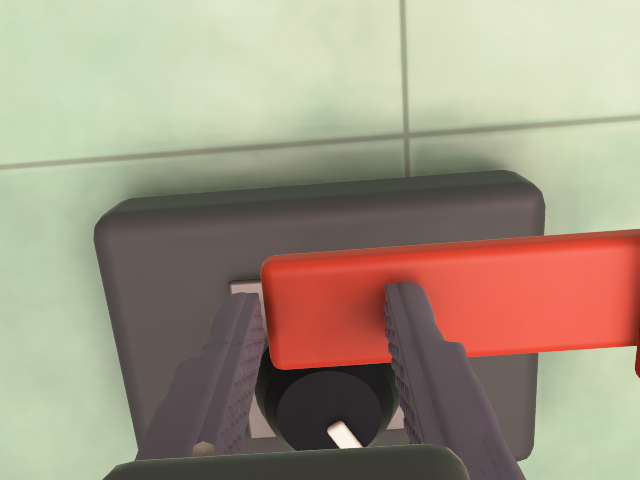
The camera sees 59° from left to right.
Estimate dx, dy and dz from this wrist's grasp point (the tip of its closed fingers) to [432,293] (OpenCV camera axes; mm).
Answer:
(32, -6, -2)

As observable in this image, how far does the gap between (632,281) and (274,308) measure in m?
0.104

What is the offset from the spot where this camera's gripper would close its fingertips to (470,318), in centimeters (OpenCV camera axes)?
(4.4, 0.2, 0.0)

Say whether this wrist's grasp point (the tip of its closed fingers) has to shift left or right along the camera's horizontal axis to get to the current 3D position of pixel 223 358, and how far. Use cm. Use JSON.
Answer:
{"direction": "left", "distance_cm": 2.3}

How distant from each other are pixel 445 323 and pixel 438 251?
0.022 m

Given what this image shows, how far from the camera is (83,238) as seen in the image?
319 millimetres

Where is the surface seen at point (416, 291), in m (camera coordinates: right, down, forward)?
(0.027, 0.014, 0.155)

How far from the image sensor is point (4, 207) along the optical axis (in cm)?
31.3

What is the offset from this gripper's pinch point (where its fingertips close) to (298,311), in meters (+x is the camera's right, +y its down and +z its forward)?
(-0.007, -0.001, 0.000)

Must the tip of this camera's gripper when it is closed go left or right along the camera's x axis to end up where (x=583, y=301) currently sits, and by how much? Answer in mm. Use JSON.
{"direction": "right", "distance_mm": 76}

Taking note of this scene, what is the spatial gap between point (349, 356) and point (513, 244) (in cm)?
5.9

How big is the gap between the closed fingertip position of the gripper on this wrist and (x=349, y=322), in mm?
8

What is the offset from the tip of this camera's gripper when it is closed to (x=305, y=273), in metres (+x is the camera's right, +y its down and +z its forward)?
(-0.005, -0.012, -0.004)

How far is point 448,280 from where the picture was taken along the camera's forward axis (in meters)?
0.164

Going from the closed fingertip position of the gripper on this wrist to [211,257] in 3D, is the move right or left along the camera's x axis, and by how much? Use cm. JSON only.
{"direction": "left", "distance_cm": 5.3}

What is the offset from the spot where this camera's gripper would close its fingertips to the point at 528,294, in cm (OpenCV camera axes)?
(6.0, -0.6, -0.2)

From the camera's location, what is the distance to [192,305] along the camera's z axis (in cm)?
27.7

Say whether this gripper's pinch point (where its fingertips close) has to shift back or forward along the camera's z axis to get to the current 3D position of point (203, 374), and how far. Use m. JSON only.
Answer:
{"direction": "back", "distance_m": 0.045}

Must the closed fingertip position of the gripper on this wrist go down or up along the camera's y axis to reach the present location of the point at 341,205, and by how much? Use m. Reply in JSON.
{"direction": "up", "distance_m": 0.038}

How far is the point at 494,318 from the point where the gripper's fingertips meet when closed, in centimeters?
5.1
